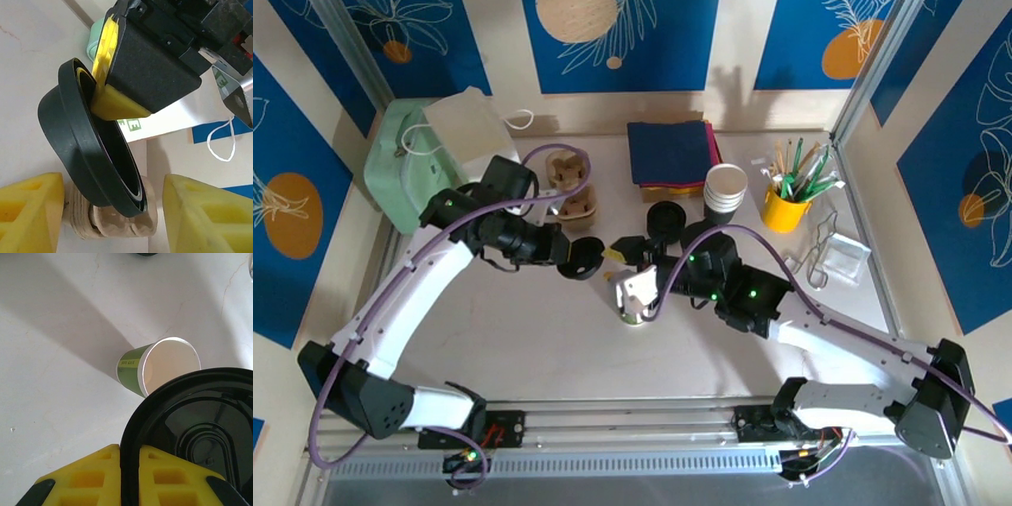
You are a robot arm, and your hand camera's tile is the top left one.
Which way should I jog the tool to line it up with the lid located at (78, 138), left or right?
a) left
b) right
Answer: a)
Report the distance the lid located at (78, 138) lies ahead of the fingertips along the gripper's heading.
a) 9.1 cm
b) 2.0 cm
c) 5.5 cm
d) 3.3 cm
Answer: b)
